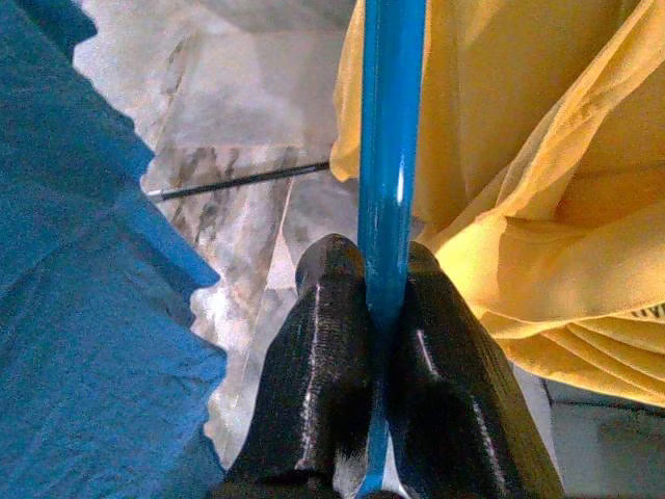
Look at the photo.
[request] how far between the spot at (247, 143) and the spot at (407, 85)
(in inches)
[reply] About 34.3 in apart.
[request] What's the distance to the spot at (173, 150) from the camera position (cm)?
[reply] 87.9 cm, roughly.
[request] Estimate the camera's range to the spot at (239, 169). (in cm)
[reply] It's roughly 87.0 cm from the lens.
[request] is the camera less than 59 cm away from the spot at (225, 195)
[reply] no
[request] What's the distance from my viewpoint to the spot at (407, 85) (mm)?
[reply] Depth: 63 mm.
